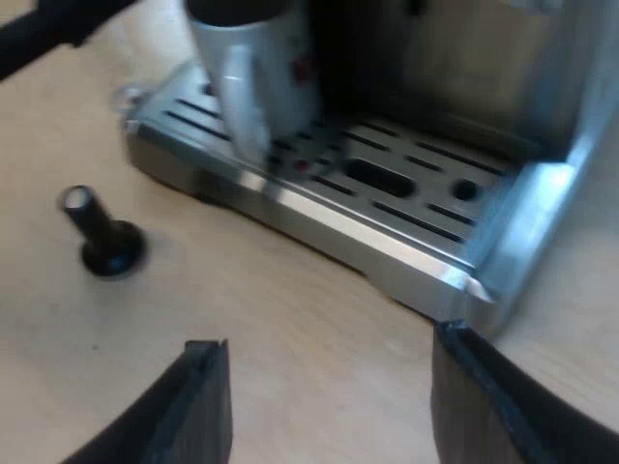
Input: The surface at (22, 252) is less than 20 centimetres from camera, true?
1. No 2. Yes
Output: 1
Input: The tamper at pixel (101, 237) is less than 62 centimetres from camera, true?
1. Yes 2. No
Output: 1
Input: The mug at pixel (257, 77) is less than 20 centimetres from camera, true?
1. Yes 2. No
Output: 2
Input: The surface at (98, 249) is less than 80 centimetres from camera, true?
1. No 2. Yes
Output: 2
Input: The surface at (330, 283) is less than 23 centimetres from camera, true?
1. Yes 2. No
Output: 2
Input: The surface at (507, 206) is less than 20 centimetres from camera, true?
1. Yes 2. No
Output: 2
